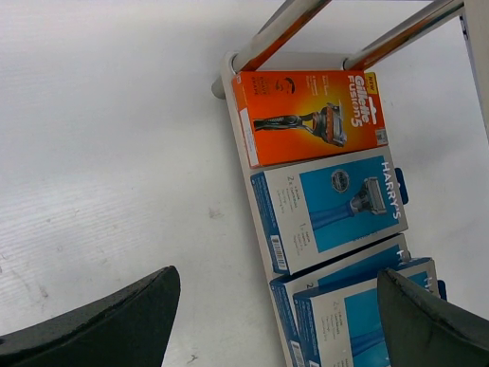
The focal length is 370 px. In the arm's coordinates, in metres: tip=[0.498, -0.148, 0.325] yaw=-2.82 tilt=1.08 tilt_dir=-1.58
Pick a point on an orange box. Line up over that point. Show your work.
Orange box: at (298, 116)
Where the gripper would land: (144, 270)
Error right in the image: about 0.139 m
Error up in the image: about 0.174 m
Image right, in the arm's axes = (cos(yaw), sin(yaw)) = (cos(-2.82), sin(-2.82)) = (-0.949, -0.316)
Image up, in the arm's axes = (-sin(yaw), cos(yaw)) = (0.316, -0.949)
Move = error right * image right + error up * image up = 0.139 * (-0.949, -0.316) + 0.174 * (0.316, -0.949) = (-0.077, -0.209) m
Goal = tip + move = (0.498, -0.148) + (-0.077, -0.209) = (0.421, -0.357) m
Distance to move = sqrt((-0.077)^2 + (-0.209)^2) = 0.223 m
Lined up to begin with (within 0.02 m)? 0.223 >= 0.02, so no
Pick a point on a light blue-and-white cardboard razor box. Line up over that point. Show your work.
Light blue-and-white cardboard razor box: at (389, 253)
Where the gripper would land: (144, 270)
Error right in the image: about 0.274 m
Error up in the image: about 0.025 m
Image right, in the arm's axes = (cos(yaw), sin(yaw)) = (cos(-2.82), sin(-2.82)) = (-0.949, -0.316)
Image up, in the arm's axes = (-sin(yaw), cos(yaw)) = (0.316, -0.949)
Move = error right * image right + error up * image up = 0.274 * (-0.949, -0.316) + 0.025 * (0.316, -0.949) = (-0.252, -0.110) m
Goal = tip + move = (0.498, -0.148) + (-0.252, -0.110) = (0.246, -0.258) m
Distance to move = sqrt((-0.252)^2 + (-0.110)^2) = 0.275 m
Lined up to begin with (within 0.02 m)? 0.275 >= 0.02, so no
